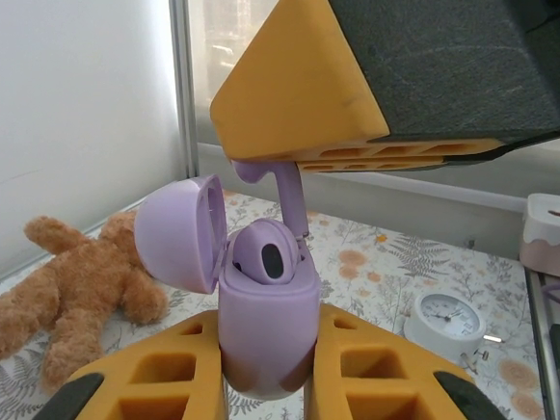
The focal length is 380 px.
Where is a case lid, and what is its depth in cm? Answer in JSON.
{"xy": [176, 232], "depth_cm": 7.0}
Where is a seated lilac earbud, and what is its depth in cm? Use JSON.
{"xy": [268, 251], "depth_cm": 7.1}
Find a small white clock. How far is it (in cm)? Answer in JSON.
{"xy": [446, 316], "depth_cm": 45.6}
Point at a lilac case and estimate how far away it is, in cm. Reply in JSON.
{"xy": [268, 319], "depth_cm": 6.7}
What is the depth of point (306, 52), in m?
0.07
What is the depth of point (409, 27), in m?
0.07
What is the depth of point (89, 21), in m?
0.68
